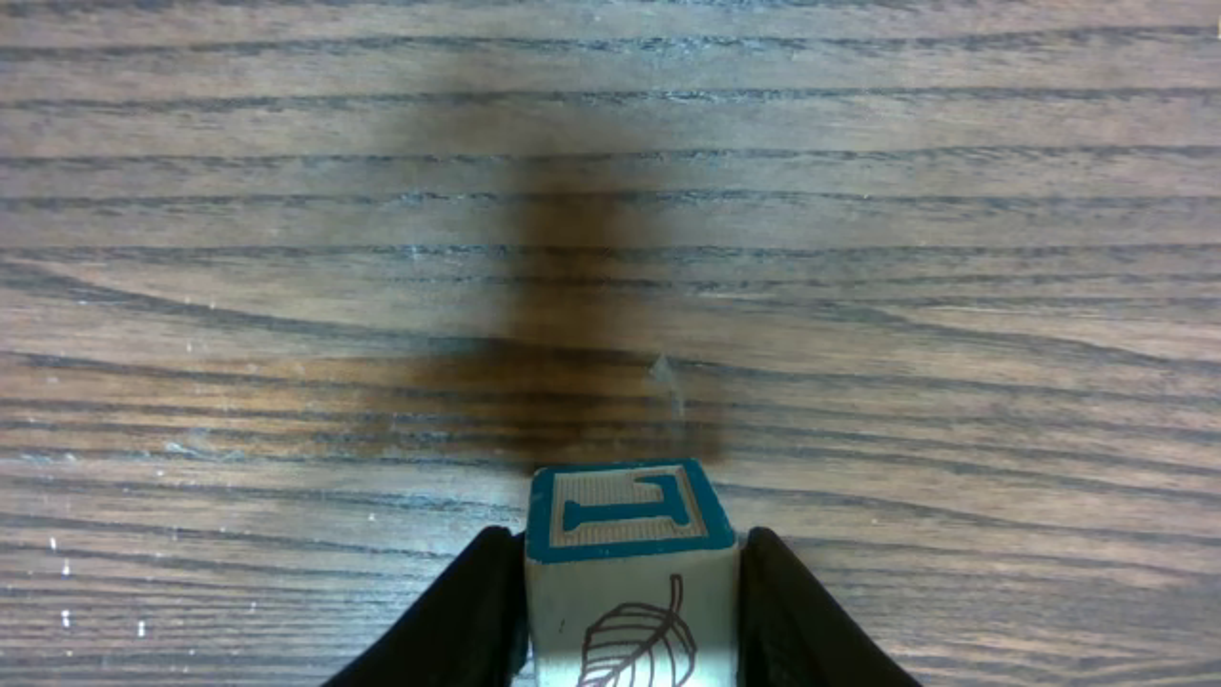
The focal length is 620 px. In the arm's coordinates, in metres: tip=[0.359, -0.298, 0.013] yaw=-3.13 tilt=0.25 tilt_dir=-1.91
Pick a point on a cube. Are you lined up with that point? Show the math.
Cube: pixel (630, 533)
Spot straight below the gripper: (605, 564)
Offset right in the image ≈ 0.002 m
Offset up in the image ≈ 0.009 m
Image right, in the arm's axes = (cos(yaw), sin(yaw)) = (cos(-3.13), sin(-3.13)) = (-1.000, -0.012)
Image up, in the arm's axes = (-sin(yaw), cos(yaw)) = (0.012, -1.000)
Move = offset right × image right + offset up × image up = 0.002 × (-1.000, -0.012) + 0.009 × (0.012, -1.000) = (-0.002, -0.009) m
Target = tip + move = (0.359, -0.298) + (-0.002, -0.009) = (0.357, -0.307) m
Length of the move = √((-0.002)² + (-0.009)²) = 0.009 m
Lined up (within 0.02 m)? 0.009 < 0.02, so yes
